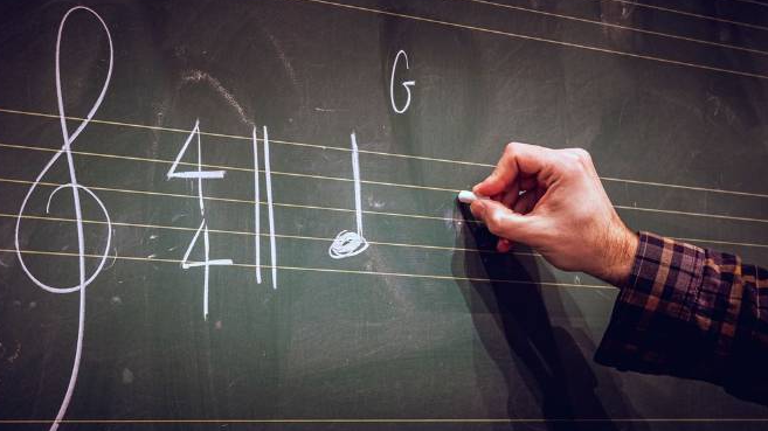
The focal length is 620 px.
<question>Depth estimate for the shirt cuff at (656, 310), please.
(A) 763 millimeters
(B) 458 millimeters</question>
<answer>(B) 458 millimeters</answer>
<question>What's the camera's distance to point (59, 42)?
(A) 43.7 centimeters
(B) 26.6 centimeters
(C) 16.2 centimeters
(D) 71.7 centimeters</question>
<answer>(A) 43.7 centimeters</answer>
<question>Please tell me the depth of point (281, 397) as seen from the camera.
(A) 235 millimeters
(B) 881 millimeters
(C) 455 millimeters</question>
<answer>(C) 455 millimeters</answer>
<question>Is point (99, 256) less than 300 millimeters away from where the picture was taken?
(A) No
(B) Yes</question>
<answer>(A) No</answer>
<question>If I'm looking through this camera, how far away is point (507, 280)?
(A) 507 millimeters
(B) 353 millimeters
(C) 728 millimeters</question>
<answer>(A) 507 millimeters</answer>
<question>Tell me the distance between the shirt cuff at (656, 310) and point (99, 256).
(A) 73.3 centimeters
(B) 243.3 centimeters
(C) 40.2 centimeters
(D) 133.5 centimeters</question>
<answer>(C) 40.2 centimeters</answer>
